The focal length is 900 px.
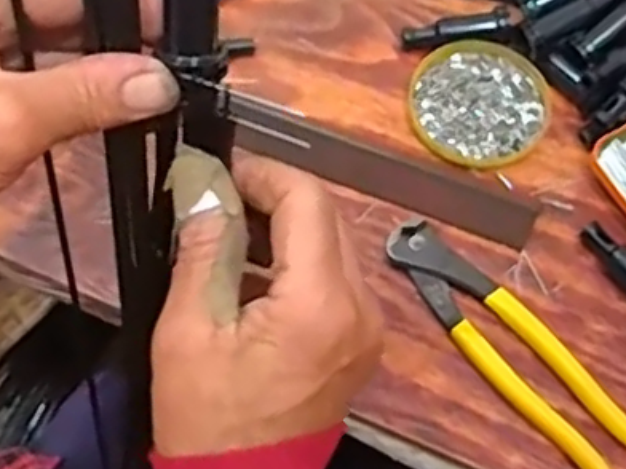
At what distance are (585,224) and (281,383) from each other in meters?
0.288

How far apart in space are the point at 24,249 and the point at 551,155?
31.1 centimetres

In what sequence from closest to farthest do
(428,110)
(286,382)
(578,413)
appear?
(286,382) < (578,413) < (428,110)

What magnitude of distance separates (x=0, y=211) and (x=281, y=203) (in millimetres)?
265

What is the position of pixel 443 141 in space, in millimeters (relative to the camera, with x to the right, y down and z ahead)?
(77, -55, 529)

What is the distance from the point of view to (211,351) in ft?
0.944

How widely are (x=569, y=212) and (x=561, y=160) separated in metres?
0.035

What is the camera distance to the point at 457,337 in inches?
18.64

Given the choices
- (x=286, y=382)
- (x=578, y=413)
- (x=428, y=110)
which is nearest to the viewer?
(x=286, y=382)

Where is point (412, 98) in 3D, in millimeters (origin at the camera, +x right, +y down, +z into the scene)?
(60, -83, 540)

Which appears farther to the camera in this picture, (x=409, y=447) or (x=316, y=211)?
(x=409, y=447)

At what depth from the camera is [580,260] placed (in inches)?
19.78

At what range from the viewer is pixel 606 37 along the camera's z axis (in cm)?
53.4

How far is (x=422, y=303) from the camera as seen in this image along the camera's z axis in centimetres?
48.7

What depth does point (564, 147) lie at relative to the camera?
53.5cm

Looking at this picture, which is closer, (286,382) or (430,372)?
(286,382)

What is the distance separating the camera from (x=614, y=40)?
527 millimetres

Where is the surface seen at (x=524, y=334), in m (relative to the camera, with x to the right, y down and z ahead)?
(0.113, 0.053, 0.477)

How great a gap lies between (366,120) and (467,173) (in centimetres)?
6.9

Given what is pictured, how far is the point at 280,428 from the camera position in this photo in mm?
286

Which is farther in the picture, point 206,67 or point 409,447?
point 409,447

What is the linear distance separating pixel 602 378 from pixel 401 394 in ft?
0.353

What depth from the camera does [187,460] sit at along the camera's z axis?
0.948 feet
